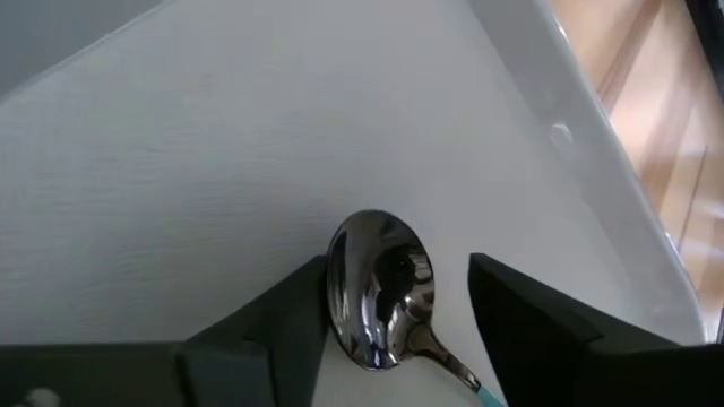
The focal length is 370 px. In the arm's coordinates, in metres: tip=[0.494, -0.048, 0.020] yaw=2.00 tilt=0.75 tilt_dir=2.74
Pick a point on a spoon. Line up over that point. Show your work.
Spoon: pixel (380, 283)
Where the gripper would land: (394, 270)
Offset right in the picture: about -0.005 m
Offset up in the picture: about -0.003 m
Picture right, in the arm's axes = (cos(yaw), sin(yaw)) = (cos(2.00), sin(2.00)) = (-0.416, 0.909)
Picture up, in the arm's axes = (-sin(yaw), cos(yaw)) = (-0.909, -0.416)
Move = offset right * picture right + offset up * picture up = -0.005 * (-0.416, 0.909) + (-0.003) * (-0.909, -0.416) = (0.005, -0.003) m
New position = tip + move = (0.494, -0.048) + (0.005, -0.003) = (0.499, -0.051) m
Length of the move = sqrt(0.005^2 + (-0.003)^2) = 0.006 m
Lined up to begin with (within 0.02 m)? 0.006 < 0.02, so yes
